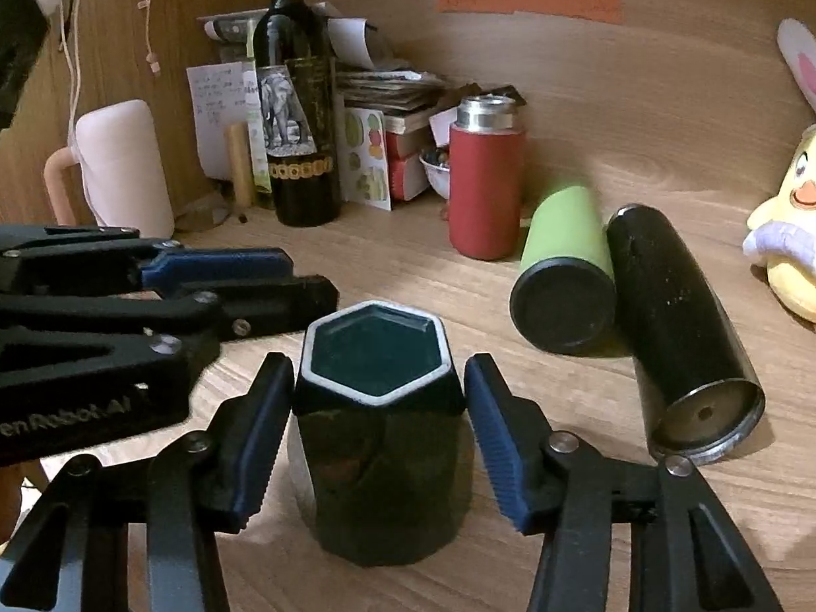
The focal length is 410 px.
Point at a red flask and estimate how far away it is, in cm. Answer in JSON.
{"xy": [487, 140], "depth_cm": 28.2}
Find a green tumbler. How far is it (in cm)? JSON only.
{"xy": [564, 300], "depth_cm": 21.3}
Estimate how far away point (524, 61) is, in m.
0.388
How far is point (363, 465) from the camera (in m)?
0.102
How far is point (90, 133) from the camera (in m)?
0.293
